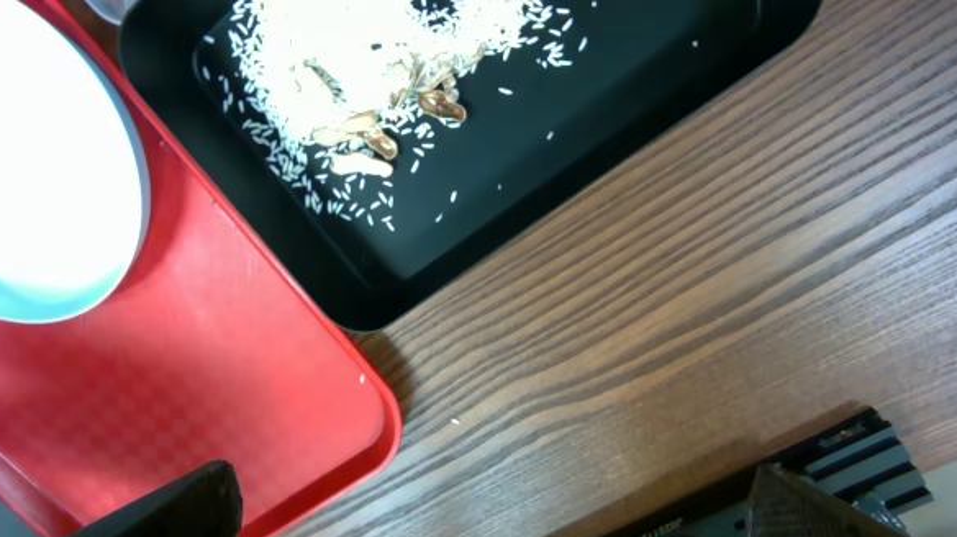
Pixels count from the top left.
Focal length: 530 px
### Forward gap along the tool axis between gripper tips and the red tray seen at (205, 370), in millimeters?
The red tray seen at (205, 370): 218 millimeters.

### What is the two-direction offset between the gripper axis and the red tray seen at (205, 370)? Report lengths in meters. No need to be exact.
Shift 0.19 meters to the left and 0.12 meters down.

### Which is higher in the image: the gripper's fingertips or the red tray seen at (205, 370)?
The red tray seen at (205, 370) is higher in the image.

